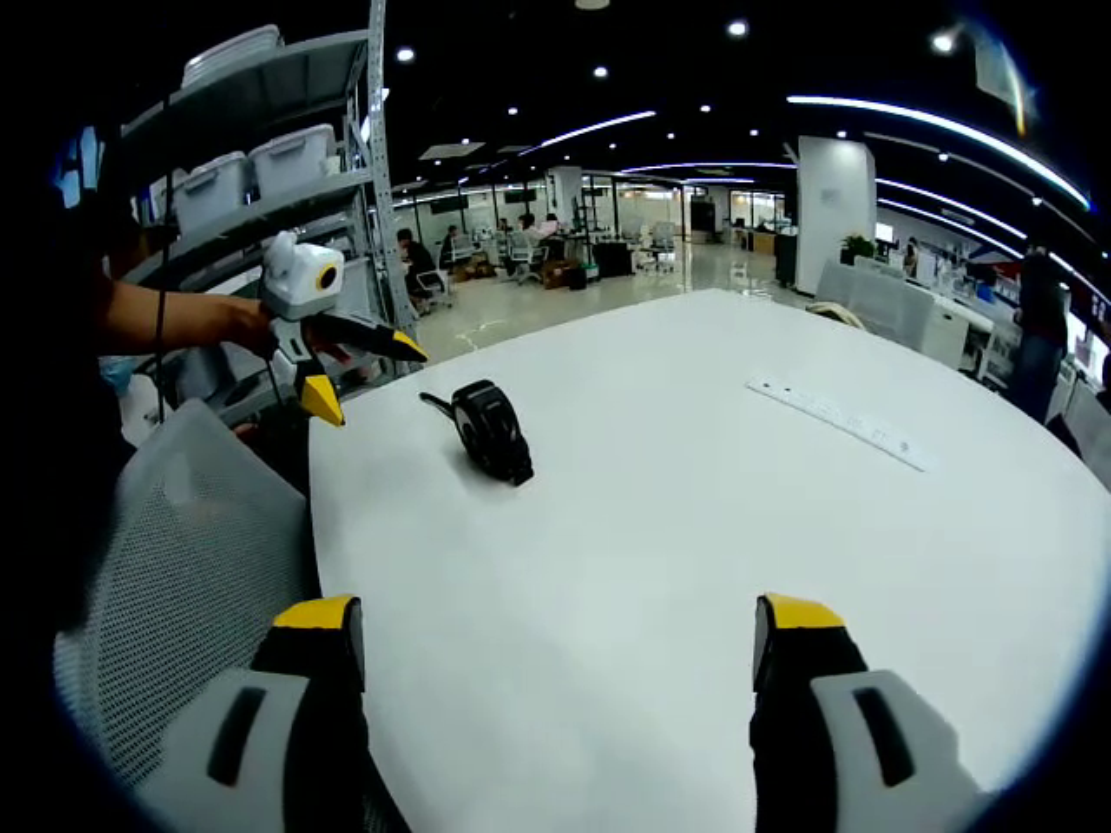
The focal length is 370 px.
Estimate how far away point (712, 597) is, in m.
0.229
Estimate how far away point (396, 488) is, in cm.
36.5
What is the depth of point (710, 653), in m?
0.192
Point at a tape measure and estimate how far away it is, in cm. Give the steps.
Location: (490, 429)
Opposite edges: (457, 390), (530, 478)
Size in pixels = sqrt((530 - 457)**2 + (478 - 390)**2) = 114 px
Physical size ~ 11.5 cm
Depth = focal length * physical size / size in pixels = 370 * 11.5 / 114 = 37.3 cm
